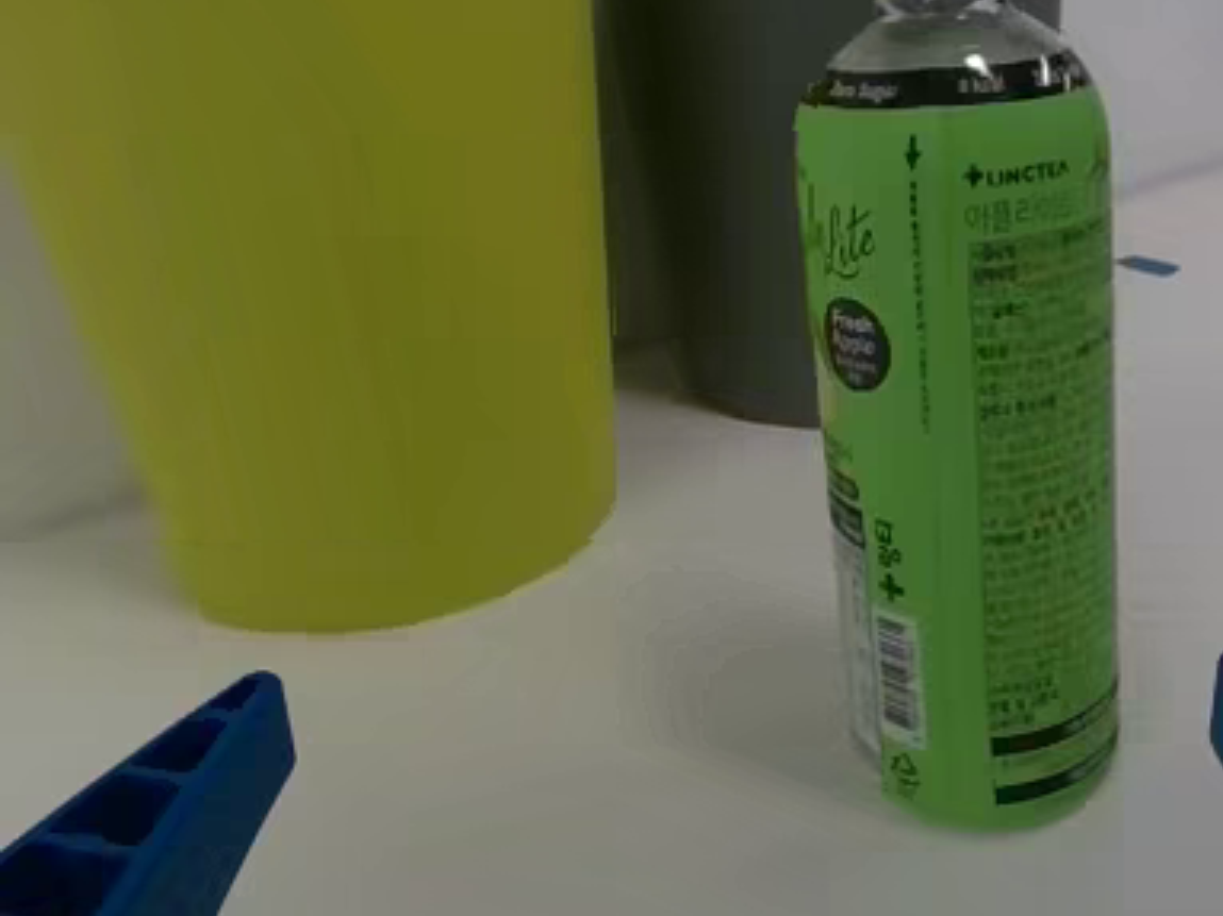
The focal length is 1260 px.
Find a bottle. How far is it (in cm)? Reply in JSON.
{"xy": [956, 196], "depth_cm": 22.7}
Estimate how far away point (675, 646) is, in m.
0.361
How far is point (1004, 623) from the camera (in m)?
0.257
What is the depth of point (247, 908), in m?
0.280
